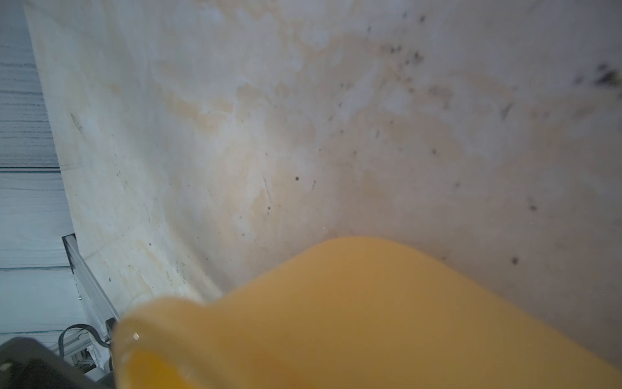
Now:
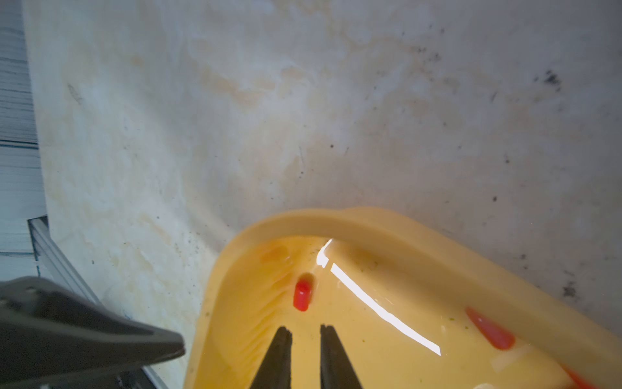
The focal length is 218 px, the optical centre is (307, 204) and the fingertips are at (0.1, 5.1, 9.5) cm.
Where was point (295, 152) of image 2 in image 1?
[260, 184]
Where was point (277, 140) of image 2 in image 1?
[241, 170]
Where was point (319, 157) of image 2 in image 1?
[284, 191]
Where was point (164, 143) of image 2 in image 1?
[145, 170]
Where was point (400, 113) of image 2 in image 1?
[374, 138]
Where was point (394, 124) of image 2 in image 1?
[367, 152]
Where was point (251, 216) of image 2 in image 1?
[227, 251]
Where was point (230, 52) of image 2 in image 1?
[188, 72]
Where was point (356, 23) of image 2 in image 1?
[310, 22]
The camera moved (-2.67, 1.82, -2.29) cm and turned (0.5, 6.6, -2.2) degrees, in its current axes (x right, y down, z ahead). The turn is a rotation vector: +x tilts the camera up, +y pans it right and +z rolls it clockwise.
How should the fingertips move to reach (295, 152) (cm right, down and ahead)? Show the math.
Match in image 1: (260, 184)
Lens distortion: small
With the camera's turn undone = (260, 184) rotated by (-0.5, -6.6, 2.2) degrees = (234, 183)
Parallax in x = 234 − 295 = -61 px
Pixels from centre = 234 − 307 = -73 px
Depth = (focal length × move right − pixels from centre × move ahead) / parallax = (218 × (-2.67) − (-73) × (-2.29)) / (-61) = (-582.06 − 167.17) / (-61) = -749.23 / (-61) = 12.3 cm
Right of the camera ≈ -0.7 cm
Down from the camera ≈ -2.7 cm
Offset = (right, down, depth) − fingertips = (-0.7, -2.7, 12.3) − (0.1, 5.1, 9.5) = (-0.8, -7.8, 2.8) cm
Between the fingers? no
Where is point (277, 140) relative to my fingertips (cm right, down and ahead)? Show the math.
Match in image 1: (241, 170)
Lens distortion: small
With the camera's turn undone = (241, 170) rotated by (-0.5, -6.6, 2.2) degrees = (214, 167)
Parallax in x = 214 − 277 = -63 px
Pixels from centre = 214 − 307 = -93 px
Depth = (focal length × move right − pixels from centre × move ahead) / parallax = (218 × (-2.67) − (-93) × (-2.29)) / (-63) = (-582.06 − 212.97) / (-63) = -795.03 / (-63) = 12.6 cm
Right of the camera ≈ -1.7 cm
Down from the camera ≈ -3.4 cm
Offset = (right, down, depth) − fingertips = (-1.7, -3.4, 12.6) − (0.1, 5.1, 9.5) = (-1.8, -8.5, 3.1) cm
Between the fingers? no
